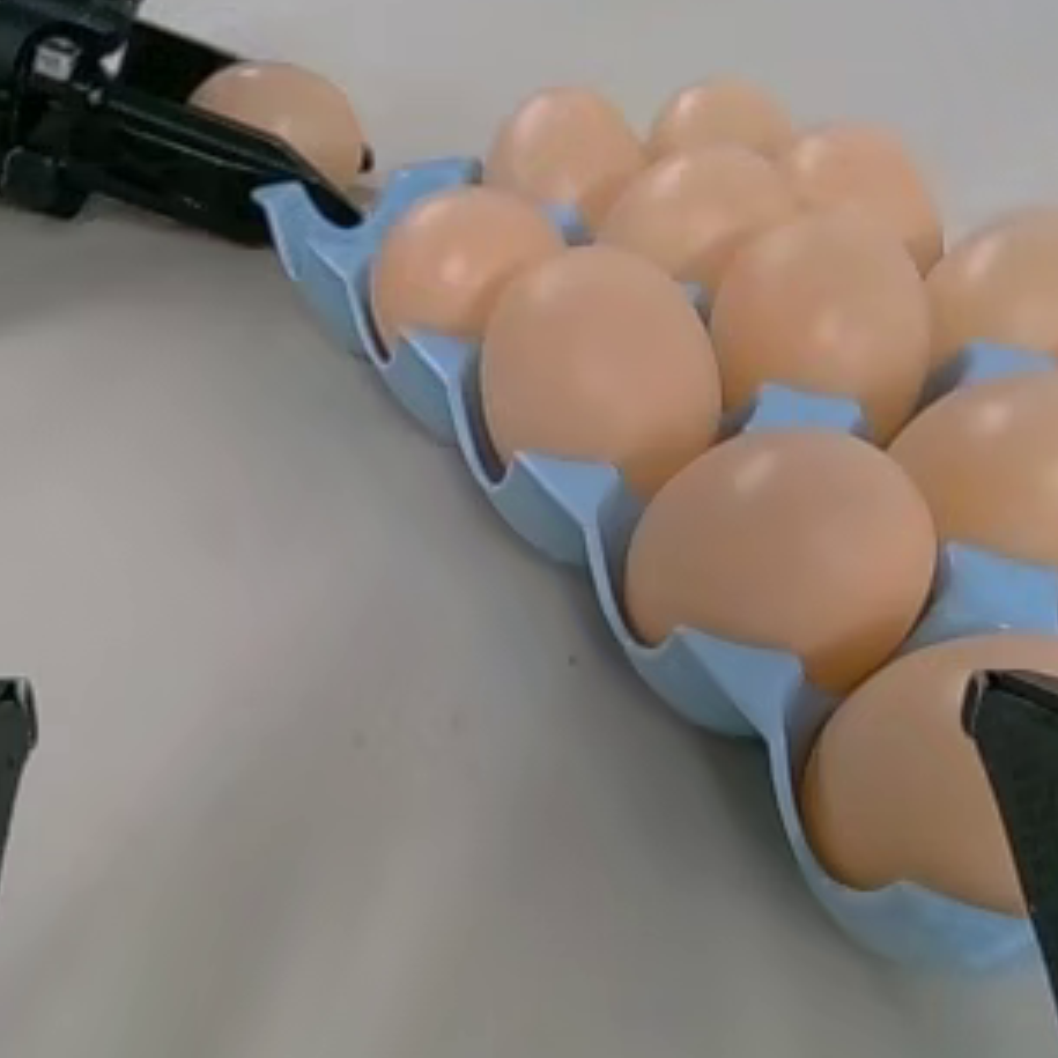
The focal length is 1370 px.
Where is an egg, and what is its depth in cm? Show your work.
Pixel: (792, 542)
Edge pixels: (648, 508), (928, 589)
Apparent span = sqrt((928 - 648)**2 + (589 - 508)**2) = 291 px
Actual span ~ 4.3 cm
Distance from the camera = focal length * actual span / apparent span = 1370 * 4.3 / 291 = 20.2 cm
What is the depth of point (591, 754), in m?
0.23
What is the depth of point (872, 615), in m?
0.20
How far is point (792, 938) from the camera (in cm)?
19.9
